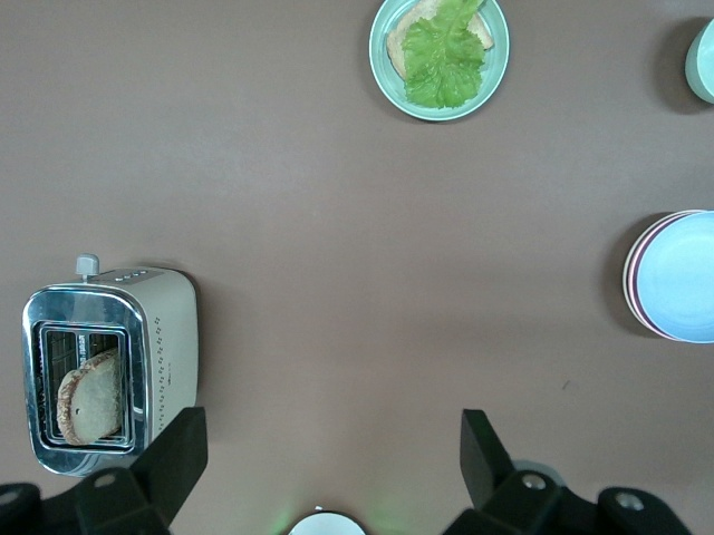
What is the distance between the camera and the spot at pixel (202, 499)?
74.4 centimetres
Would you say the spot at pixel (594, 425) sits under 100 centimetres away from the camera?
Yes
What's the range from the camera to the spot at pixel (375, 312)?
69.0 centimetres
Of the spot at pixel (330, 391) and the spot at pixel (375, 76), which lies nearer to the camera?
The spot at pixel (375, 76)
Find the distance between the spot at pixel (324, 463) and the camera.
73.2 centimetres
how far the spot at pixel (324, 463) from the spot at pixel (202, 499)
22.4 centimetres
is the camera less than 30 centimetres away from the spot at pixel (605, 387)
No
